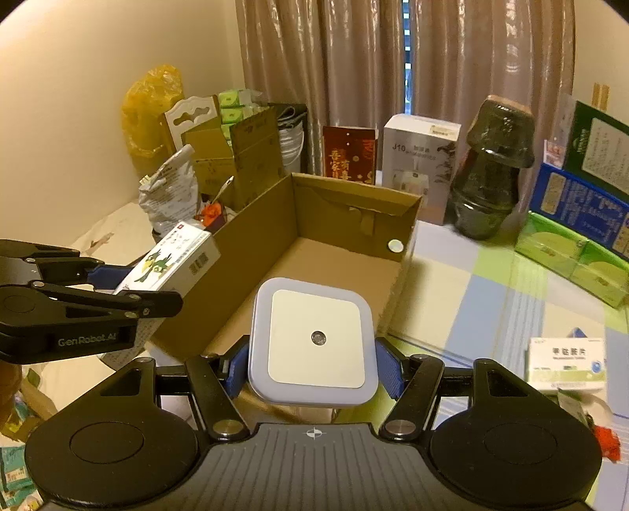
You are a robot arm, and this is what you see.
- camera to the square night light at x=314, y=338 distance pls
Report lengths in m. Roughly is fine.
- ~0.12m
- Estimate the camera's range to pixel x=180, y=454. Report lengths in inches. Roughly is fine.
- ~2in
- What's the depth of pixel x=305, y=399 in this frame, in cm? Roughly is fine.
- ~11cm
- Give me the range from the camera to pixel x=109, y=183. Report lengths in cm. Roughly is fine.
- ~124cm
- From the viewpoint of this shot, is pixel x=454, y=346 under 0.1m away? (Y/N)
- N
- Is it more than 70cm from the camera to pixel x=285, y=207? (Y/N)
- N
